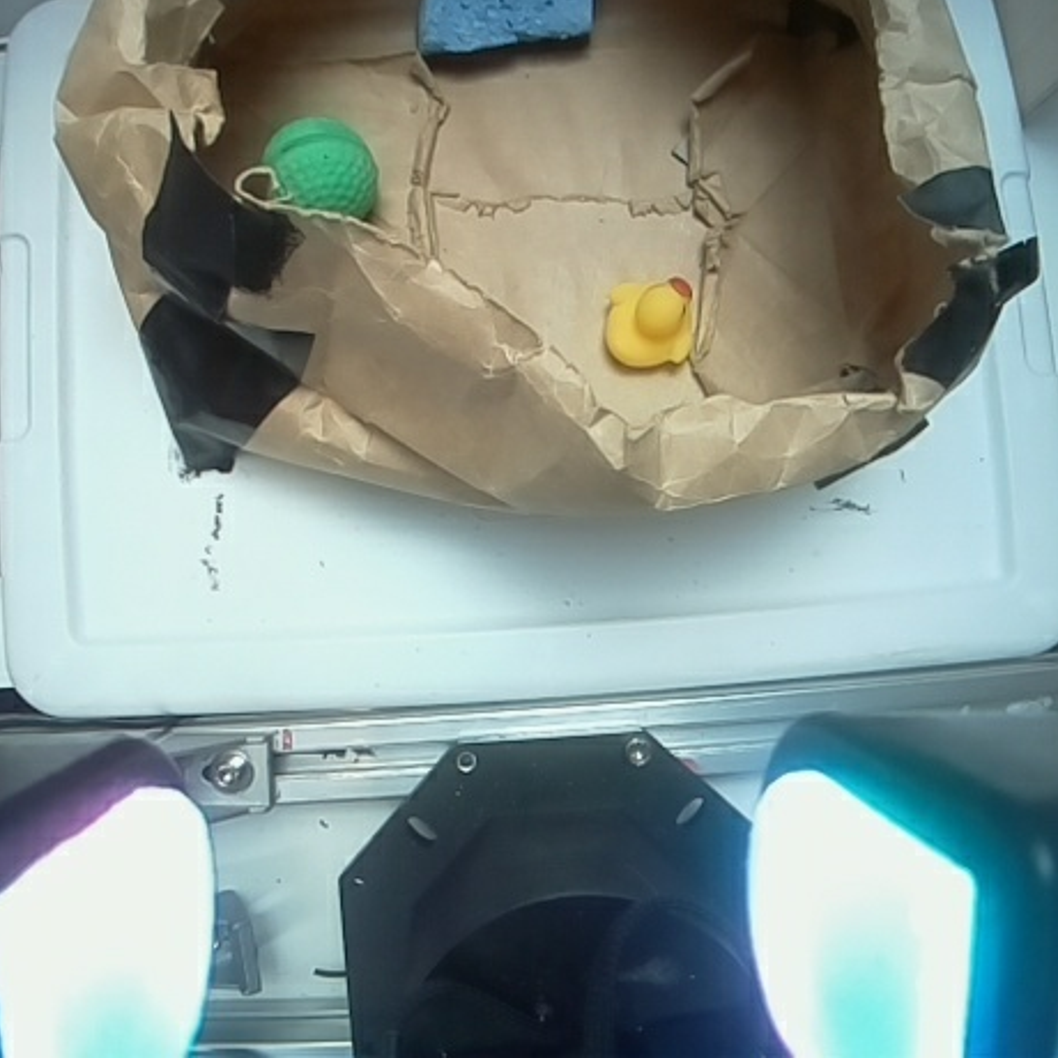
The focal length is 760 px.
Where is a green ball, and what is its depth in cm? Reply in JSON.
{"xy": [320, 164], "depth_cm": 25.4}
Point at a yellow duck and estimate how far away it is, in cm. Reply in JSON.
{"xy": [649, 327], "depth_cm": 27.4}
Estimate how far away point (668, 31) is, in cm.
29.2
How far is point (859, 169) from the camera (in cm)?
27.8
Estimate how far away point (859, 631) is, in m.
0.282
